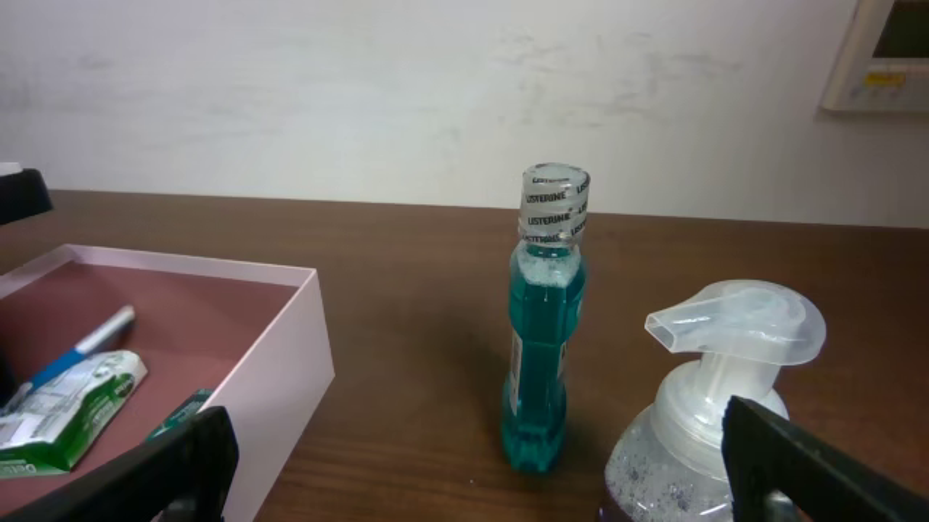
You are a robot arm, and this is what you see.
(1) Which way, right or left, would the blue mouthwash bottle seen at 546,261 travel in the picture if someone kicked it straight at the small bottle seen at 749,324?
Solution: Right
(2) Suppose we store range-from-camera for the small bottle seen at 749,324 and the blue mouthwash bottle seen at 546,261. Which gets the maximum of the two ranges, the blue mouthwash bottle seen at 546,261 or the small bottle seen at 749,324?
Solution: The blue mouthwash bottle
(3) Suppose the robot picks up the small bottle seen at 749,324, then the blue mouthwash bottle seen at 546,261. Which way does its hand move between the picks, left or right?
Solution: Left
